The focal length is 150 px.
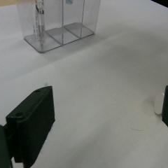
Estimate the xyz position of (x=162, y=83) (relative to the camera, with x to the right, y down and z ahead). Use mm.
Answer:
(123, -2, 228)

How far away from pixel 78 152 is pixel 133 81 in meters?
0.130

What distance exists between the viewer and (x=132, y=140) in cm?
15.9

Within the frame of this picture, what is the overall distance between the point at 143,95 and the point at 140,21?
0.846ft

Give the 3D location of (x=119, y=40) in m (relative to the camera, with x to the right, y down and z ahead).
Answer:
(0.072, -0.088, 0.305)

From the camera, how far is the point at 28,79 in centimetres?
20.8

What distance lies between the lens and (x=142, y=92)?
209 millimetres

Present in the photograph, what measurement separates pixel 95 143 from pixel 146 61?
17.7 centimetres

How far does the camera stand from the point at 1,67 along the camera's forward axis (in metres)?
0.219

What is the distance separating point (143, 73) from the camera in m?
0.239

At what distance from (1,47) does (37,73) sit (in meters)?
0.086

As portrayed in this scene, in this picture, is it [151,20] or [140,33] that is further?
[151,20]

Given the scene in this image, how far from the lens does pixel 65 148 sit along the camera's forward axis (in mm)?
149

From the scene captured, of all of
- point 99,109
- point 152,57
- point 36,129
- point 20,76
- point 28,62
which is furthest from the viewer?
point 152,57

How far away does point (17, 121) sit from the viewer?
6.5cm

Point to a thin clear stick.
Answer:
(40, 17)

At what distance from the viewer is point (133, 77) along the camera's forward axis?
0.754 feet

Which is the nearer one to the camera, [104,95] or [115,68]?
[104,95]
